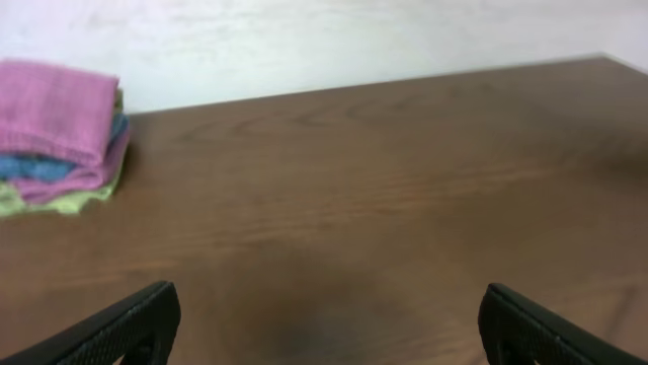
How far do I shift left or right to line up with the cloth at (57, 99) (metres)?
Left by 0.317 m.

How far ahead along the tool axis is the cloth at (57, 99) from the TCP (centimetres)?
31.5 cm.

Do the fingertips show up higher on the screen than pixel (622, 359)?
Yes.

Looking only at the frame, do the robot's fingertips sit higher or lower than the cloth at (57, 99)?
Lower.

